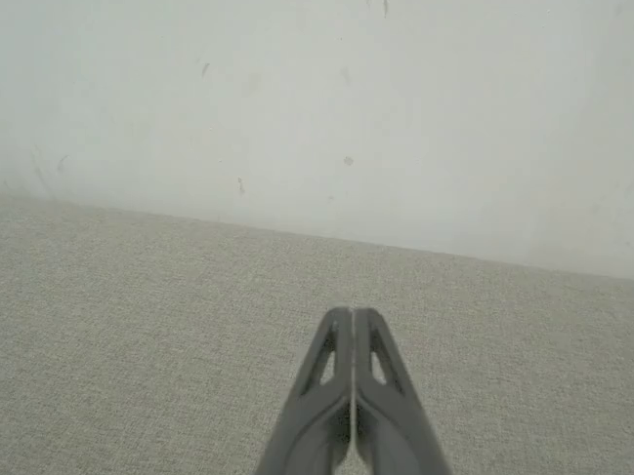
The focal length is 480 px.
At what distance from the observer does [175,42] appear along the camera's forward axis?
0.507m

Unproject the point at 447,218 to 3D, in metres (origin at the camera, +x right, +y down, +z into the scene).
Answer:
(0.148, -0.020, 0.541)

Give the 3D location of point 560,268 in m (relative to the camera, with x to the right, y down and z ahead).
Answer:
(0.282, 0.037, 0.539)

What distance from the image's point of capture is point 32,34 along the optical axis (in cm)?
53.8

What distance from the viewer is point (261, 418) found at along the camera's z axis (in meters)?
0.261

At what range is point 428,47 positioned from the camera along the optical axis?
0.453 meters

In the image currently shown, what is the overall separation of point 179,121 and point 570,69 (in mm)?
406

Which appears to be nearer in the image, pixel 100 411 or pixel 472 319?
pixel 100 411

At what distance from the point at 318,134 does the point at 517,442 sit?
36.8 cm

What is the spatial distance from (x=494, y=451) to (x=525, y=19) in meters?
0.365

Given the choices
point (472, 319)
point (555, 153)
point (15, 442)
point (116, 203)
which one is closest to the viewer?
point (15, 442)

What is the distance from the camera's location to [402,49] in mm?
459

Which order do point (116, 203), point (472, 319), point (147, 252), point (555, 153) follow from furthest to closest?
point (116, 203) > point (555, 153) > point (147, 252) > point (472, 319)

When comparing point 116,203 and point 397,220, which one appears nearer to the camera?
point 397,220

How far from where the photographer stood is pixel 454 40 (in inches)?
17.46

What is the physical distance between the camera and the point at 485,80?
455 mm

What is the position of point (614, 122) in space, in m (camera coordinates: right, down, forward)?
(0.286, -0.111, 0.446)

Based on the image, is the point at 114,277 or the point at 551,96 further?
the point at 551,96

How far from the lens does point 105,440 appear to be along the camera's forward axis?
0.816ft

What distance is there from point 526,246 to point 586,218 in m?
0.070

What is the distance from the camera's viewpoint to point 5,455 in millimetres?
241

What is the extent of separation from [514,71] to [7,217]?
1.628 feet

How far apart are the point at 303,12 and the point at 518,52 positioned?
20.3 cm
